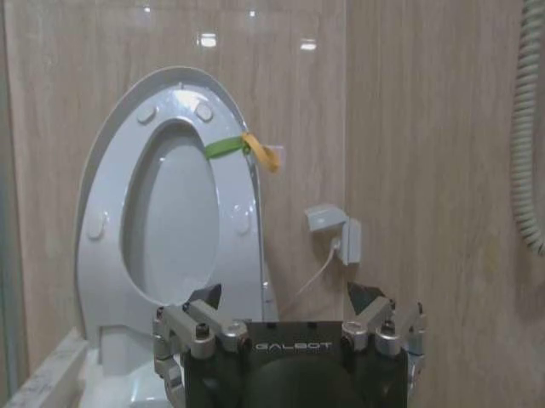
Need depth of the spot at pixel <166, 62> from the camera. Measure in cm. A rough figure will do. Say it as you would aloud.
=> eighty-eight centimetres
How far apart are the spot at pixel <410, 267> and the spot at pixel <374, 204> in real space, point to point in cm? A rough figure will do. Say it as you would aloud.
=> twenty centimetres
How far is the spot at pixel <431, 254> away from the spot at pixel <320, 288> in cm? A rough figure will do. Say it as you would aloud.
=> fifty centimetres
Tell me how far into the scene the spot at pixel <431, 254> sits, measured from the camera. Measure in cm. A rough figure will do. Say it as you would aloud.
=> fifty centimetres
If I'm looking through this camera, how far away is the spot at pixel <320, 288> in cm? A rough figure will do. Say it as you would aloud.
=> ninety-six centimetres
